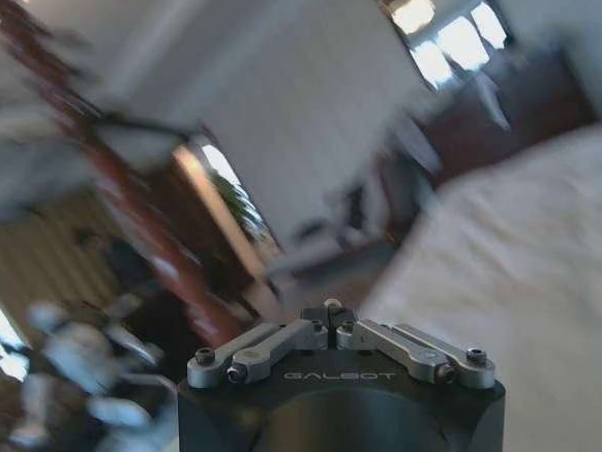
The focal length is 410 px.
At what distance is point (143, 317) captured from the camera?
3.044 metres

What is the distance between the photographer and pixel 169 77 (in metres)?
3.985

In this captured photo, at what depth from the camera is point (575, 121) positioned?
2.508m

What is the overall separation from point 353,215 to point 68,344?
220.0 centimetres

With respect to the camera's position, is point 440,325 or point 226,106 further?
point 226,106

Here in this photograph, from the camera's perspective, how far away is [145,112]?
450.1 centimetres

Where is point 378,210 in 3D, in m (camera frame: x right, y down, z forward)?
(0.609, -0.123, 3.200)

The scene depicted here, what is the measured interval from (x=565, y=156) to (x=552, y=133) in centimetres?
164.8

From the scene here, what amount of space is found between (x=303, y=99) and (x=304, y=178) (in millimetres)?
821

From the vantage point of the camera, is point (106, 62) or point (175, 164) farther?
point (175, 164)

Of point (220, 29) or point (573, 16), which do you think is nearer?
point (573, 16)

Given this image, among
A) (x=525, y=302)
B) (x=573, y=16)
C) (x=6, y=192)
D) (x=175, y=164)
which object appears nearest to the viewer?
(x=525, y=302)

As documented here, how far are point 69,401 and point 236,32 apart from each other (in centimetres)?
333.2

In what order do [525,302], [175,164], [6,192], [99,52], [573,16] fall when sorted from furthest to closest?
[175,164], [6,192], [99,52], [573,16], [525,302]

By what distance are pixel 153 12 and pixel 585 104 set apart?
309.7 centimetres

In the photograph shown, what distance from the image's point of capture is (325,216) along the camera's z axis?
4387 mm

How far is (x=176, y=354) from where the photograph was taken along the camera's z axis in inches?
124.09

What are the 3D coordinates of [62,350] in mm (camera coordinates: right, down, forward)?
(-1329, 693, 2267)

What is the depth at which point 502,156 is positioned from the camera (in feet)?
9.213

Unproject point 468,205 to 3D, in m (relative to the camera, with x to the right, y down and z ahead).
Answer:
(0.556, -0.069, 1.339)

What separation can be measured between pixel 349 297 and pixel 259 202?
2053 millimetres

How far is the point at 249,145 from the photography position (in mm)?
4531

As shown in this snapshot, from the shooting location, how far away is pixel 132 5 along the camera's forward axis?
2.884 metres
